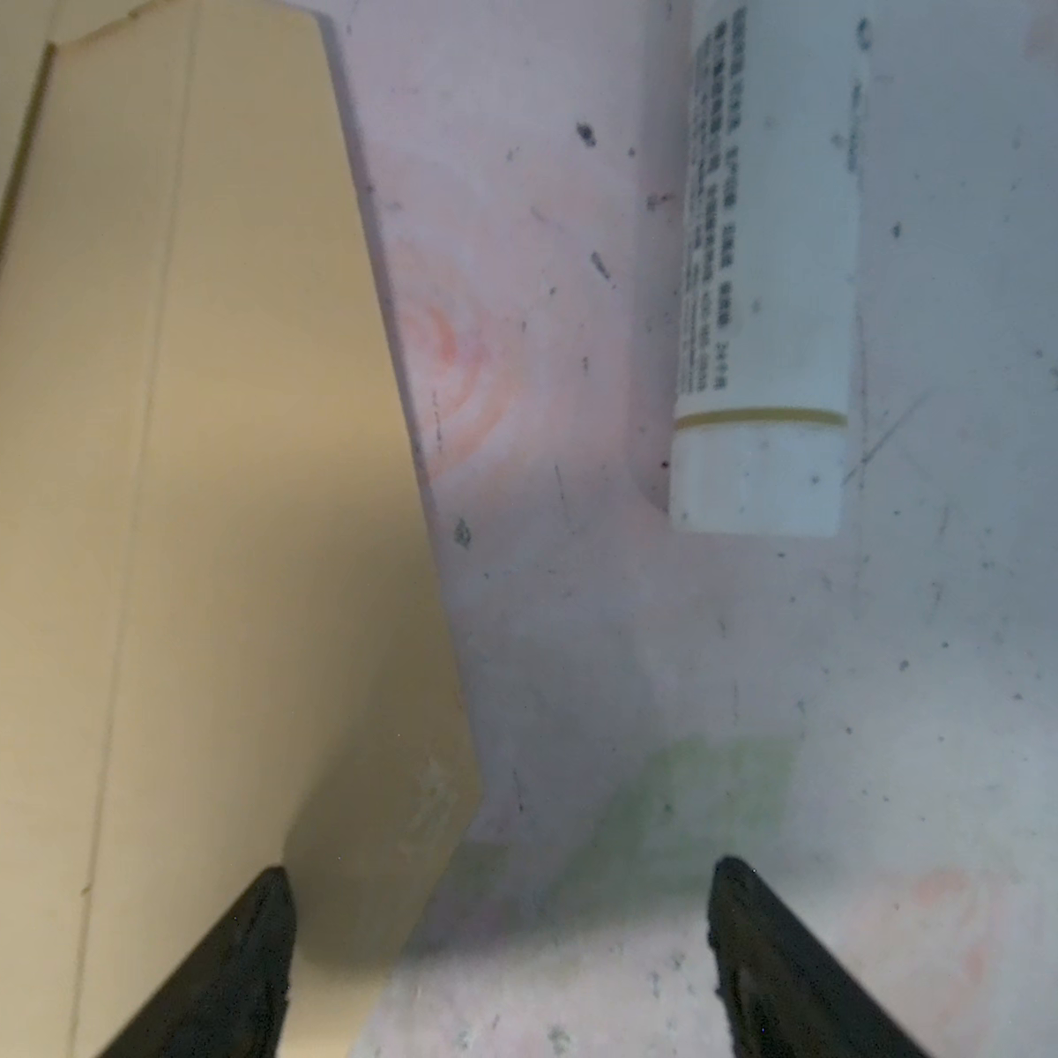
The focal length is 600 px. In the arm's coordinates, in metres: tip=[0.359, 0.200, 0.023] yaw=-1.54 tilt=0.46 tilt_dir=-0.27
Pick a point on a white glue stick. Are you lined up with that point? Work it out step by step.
White glue stick: at (777, 53)
Going straight down, the gripper lands at: (480, 861)
Gap right in the picture ≈ 0.038 m
Gap up in the picture ≈ 0.114 m
Picture right, in the arm's axes = (cos(yaw), sin(yaw)) = (cos(-1.54), sin(-1.54)) = (0.031, -1.000)
Picture up, in the arm's axes = (-sin(yaw), cos(yaw)) = (1.000, 0.031)
Move = gap right × picture right + gap up × picture up = 0.038 × (0.031, -1.000) + 0.114 × (1.000, 0.031) = (0.115, -0.034) m
Target = tip + move = (0.359, 0.200) + (0.115, -0.034) = (0.474, 0.166) m
Length of the move = √(0.115² + (-0.034)²) = 0.120 m
Lined up (within 0.02 m)? 0.120 ≥ 0.02, so no
